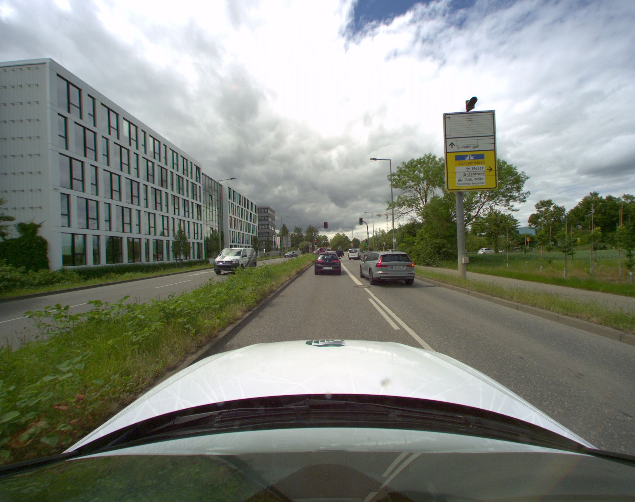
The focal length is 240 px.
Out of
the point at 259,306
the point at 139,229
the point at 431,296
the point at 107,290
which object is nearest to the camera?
the point at 259,306

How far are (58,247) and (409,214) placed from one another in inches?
1482

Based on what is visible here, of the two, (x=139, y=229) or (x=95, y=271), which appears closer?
(x=95, y=271)

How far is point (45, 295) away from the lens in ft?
31.5

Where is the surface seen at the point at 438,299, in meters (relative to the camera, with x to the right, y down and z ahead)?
(3.54, 1.49, 7.22)

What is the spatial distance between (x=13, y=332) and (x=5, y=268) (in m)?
15.1

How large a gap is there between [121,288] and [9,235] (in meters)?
3.99

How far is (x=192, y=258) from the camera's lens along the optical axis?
41337mm

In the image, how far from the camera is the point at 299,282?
1158 cm

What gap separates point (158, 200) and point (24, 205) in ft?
45.9

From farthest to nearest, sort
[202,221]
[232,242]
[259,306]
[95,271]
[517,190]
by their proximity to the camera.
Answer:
1. [232,242]
2. [202,221]
3. [517,190]
4. [95,271]
5. [259,306]

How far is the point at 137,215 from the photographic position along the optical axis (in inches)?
1180

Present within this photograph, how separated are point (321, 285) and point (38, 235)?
26.6 metres

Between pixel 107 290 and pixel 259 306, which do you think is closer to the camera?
pixel 259 306

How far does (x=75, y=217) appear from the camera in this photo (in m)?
22.2

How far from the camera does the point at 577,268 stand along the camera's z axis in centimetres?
1732

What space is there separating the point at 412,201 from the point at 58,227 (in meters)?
34.3

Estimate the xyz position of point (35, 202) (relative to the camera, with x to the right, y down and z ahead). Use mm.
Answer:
(-24871, -4064, 20595)

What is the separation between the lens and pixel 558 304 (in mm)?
5278

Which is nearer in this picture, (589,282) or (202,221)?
(589,282)

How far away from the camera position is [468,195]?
22140 millimetres

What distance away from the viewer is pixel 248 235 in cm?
7183

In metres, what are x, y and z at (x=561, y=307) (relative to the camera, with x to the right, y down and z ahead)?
(5.10, 1.22, 5.07)
